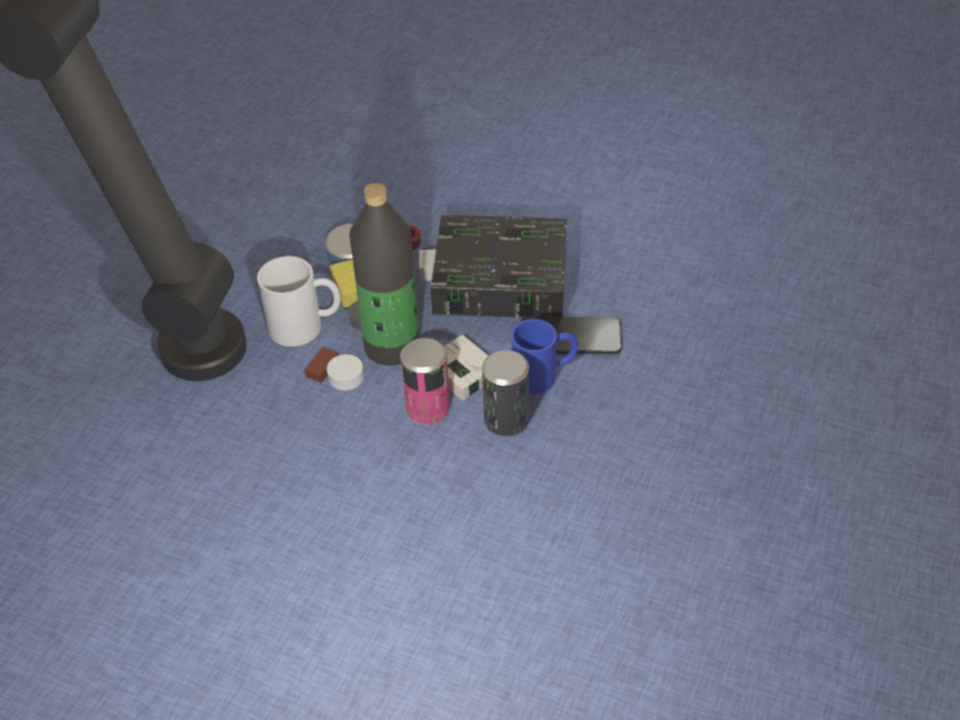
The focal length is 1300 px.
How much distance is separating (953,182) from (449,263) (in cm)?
90.8

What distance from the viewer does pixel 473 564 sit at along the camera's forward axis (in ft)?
5.717

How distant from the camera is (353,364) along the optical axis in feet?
6.459

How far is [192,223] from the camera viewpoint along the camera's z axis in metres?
2.235

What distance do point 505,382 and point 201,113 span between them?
3.251ft

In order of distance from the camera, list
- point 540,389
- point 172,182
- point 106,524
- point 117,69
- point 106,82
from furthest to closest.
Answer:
1. point 117,69
2. point 172,182
3. point 540,389
4. point 106,524
5. point 106,82

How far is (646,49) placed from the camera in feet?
8.394

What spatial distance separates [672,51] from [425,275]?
793 millimetres

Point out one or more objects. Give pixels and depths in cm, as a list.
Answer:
- cylinder [345, 372]: 195.8 cm

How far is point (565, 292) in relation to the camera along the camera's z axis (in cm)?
209.5

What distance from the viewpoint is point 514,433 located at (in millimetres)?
1884

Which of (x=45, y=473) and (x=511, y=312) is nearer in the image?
(x=45, y=473)

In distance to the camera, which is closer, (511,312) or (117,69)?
(511,312)

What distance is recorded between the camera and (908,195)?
2.237 metres

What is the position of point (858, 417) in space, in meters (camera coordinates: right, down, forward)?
(0.554, 0.084, 1.900)

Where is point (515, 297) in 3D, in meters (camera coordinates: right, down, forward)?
(0.055, -0.098, 2.026)

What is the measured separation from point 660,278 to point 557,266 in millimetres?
183

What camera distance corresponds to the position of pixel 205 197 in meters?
2.282
